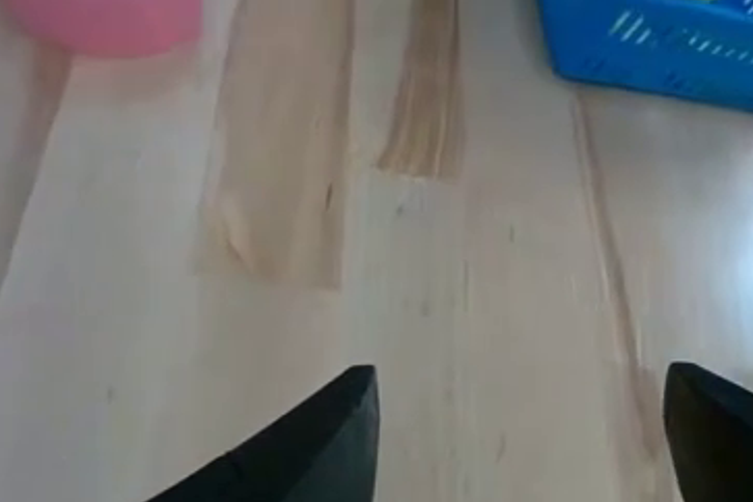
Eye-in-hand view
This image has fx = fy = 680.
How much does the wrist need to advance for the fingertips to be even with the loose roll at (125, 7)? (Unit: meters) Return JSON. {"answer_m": 0.124}
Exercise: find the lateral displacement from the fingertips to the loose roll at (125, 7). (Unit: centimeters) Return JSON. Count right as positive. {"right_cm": -11.6}
